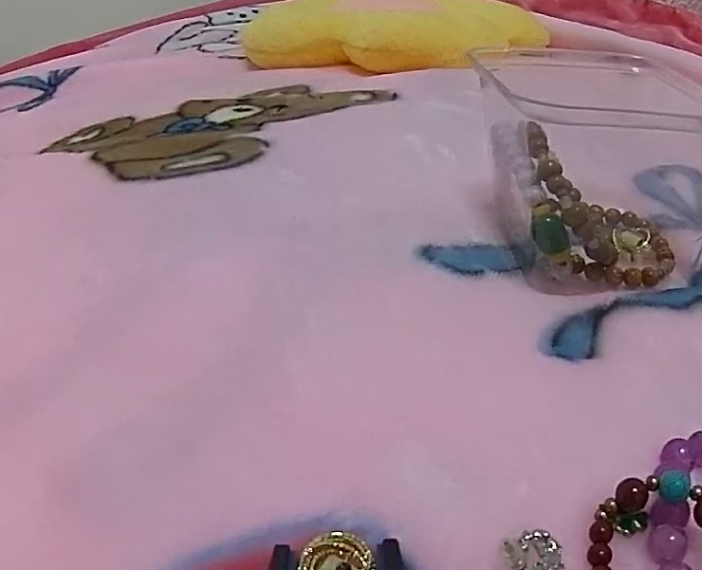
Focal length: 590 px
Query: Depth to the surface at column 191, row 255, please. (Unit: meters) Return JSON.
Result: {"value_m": 0.222}
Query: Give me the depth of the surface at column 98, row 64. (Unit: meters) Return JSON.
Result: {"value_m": 0.670}
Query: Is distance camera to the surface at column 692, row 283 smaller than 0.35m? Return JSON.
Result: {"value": true}
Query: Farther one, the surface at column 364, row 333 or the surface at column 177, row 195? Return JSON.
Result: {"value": "surface at column 177, row 195"}
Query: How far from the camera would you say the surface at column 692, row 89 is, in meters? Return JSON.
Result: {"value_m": 0.203}
